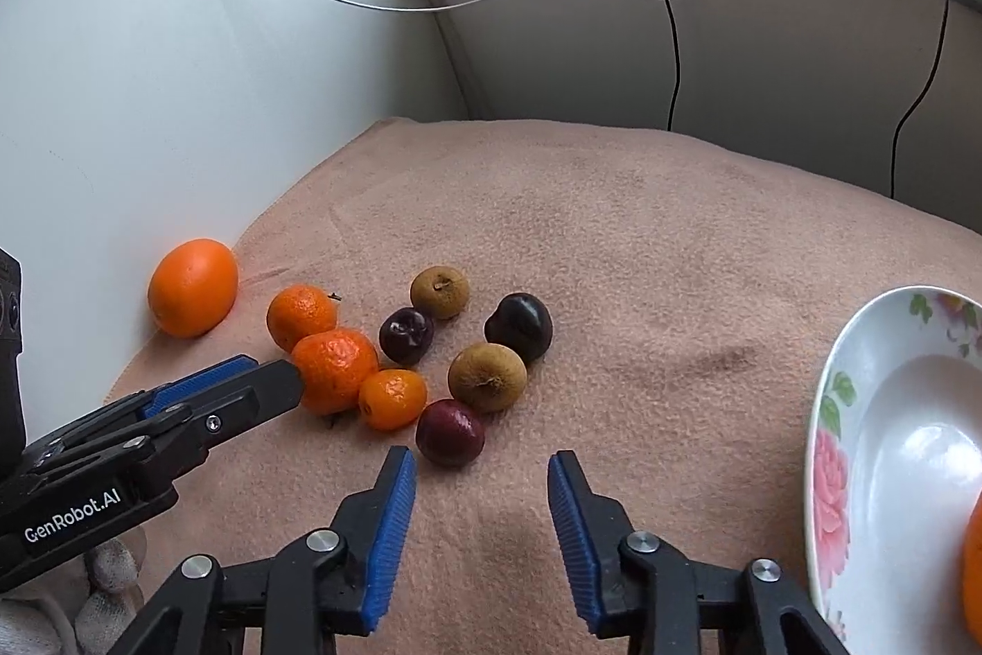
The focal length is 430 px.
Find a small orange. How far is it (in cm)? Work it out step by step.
Location: (395, 394)
Endpoints: (358, 399), (426, 399)
Size in pixels = 426 - 358 = 68 px
Physical size ≈ 2.7 cm
Distance from the camera = focal length × physical size / size in pixels = 430 × 2.7 / 68 = 17.1 cm
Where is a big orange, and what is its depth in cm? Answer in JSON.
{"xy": [195, 285], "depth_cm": 23.6}
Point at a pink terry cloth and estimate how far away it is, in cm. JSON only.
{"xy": [699, 278], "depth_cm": 17.3}
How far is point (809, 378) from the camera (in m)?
0.130
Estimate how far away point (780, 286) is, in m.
0.156
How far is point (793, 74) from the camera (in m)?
0.229
